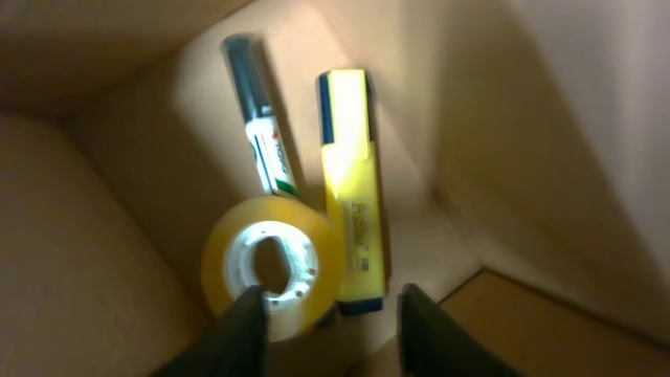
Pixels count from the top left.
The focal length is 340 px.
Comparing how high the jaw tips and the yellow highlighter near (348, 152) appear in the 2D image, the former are lower.
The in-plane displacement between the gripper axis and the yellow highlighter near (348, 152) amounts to 1 cm right and 2 cm up.
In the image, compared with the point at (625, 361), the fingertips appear higher.
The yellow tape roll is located 5 cm from the end effector's fingertips.
